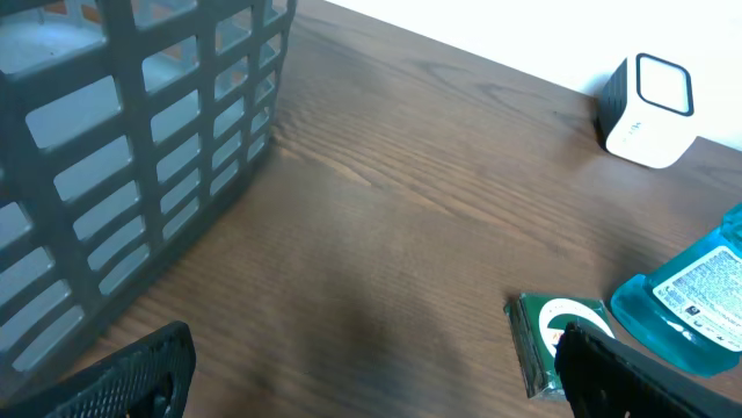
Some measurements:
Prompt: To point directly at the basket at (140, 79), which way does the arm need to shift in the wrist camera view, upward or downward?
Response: up

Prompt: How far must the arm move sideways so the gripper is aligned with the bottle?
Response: right: 204 mm

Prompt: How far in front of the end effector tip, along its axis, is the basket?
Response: 54 mm

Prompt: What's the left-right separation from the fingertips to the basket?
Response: left: 73 mm

